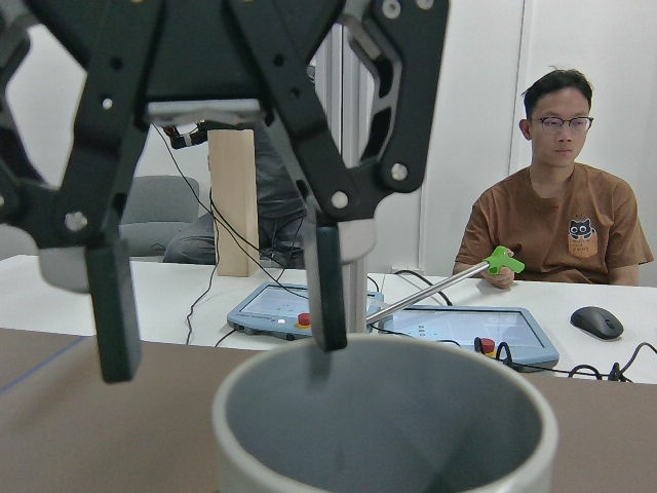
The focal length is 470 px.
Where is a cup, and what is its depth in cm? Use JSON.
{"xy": [386, 413], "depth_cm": 15.6}
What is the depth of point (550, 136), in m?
1.359
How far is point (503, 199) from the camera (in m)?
1.502
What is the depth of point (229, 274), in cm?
132.0
